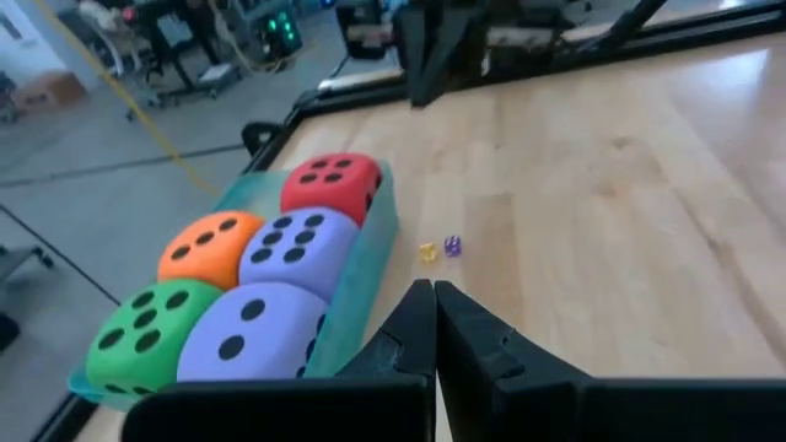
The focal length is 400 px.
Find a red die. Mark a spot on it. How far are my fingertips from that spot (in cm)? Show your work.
Where the fingertips would meet: pixel (433, 295), depth ≈ 11.0 cm
Red die: pixel (334, 182), depth ≈ 34.6 cm
Ahead = object depth - fingertip depth = 34.6 - 11.0 = 23.6 cm
Right of the fingertips ≈ -6.4 cm
Down from the fingertips ≈ -5.6 cm
Straight-line distance = √(ahead² + right² + down²) = √(23.6² + (-6.4)² + (-5.6)²) = 25.1 cm
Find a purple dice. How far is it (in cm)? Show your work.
Location: (252, 338)
Edge pixels: (191, 332), (318, 329)
Apparent span = √((318 - 191)² + (332 - 329)²) = 127 px
Physical span ≈ 8.2 cm
Distance from the camera = focal length × physical span / apparent span = 400 × 8.2 / 127 = 25.8 cm
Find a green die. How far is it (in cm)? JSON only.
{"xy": [138, 344], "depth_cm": 25.4}
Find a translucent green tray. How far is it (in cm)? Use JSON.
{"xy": [252, 197], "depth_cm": 41.3}
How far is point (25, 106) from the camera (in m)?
4.952
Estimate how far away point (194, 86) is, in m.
3.989
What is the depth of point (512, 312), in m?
0.300
